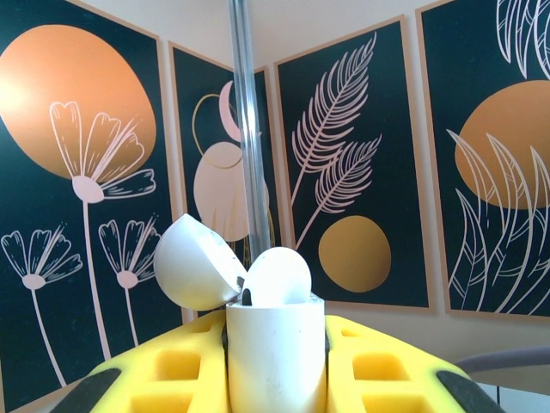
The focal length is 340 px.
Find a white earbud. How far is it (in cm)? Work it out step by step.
Position in the image: (278, 280)
Opposite edges: (246, 277), (310, 277)
Span in pixels = 310 - 246 = 64 px
Physical span ≈ 1.4 cm
Distance = focal length × physical span / span in pixels = 340 × 1.4 / 64 = 7.4 cm
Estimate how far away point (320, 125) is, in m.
0.83
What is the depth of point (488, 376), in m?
0.65
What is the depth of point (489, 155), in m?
0.64
